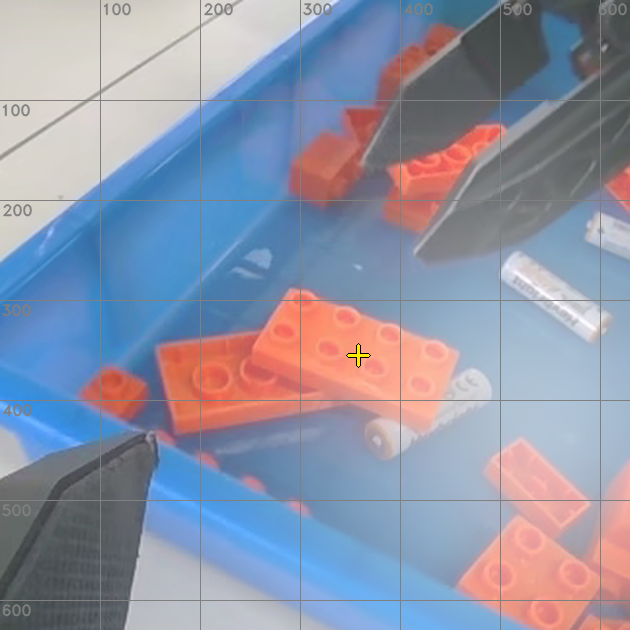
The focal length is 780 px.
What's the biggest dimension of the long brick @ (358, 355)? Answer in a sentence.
It comes to about 0.056 meters.
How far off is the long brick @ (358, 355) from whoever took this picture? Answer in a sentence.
That's 0.234 meters.
